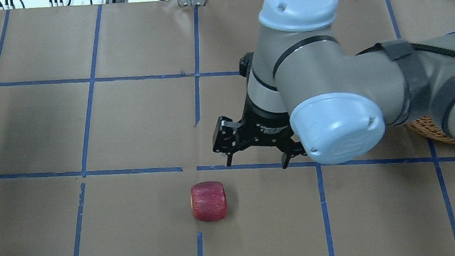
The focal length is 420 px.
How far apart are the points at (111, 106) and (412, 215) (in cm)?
66.5
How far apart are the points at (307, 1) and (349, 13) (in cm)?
70.6
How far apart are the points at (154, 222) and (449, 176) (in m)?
0.596
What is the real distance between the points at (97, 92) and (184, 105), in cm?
20.6
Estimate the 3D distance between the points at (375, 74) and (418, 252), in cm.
52.7
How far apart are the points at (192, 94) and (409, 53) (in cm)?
59.6
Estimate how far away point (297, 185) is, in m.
0.857
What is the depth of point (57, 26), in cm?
106.8
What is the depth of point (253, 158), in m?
0.881
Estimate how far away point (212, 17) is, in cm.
104.8
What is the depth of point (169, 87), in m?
0.973
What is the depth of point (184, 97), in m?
0.953
